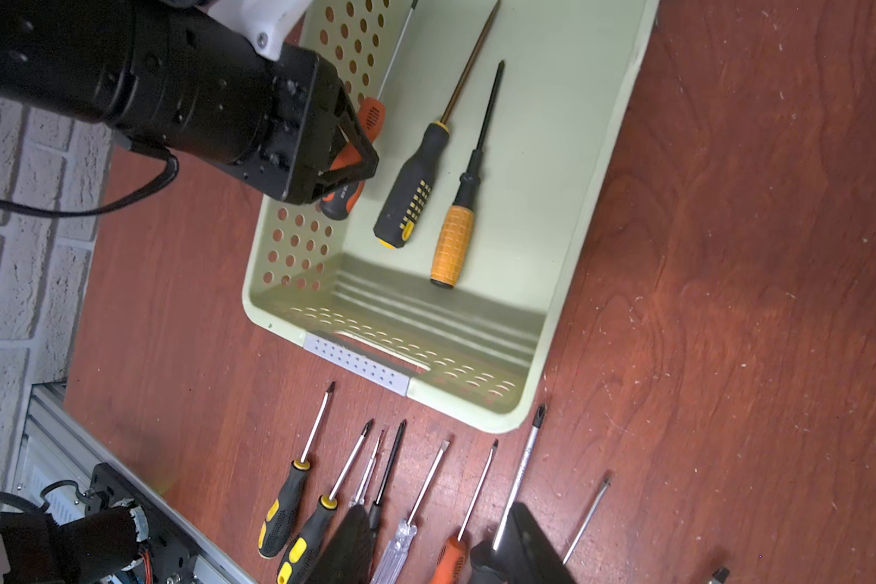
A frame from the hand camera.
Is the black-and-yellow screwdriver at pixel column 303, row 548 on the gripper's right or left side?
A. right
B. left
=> B
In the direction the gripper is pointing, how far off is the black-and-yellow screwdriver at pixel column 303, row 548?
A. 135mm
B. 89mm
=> A
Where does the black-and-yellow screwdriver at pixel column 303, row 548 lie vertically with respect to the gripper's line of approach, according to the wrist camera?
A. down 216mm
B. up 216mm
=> A
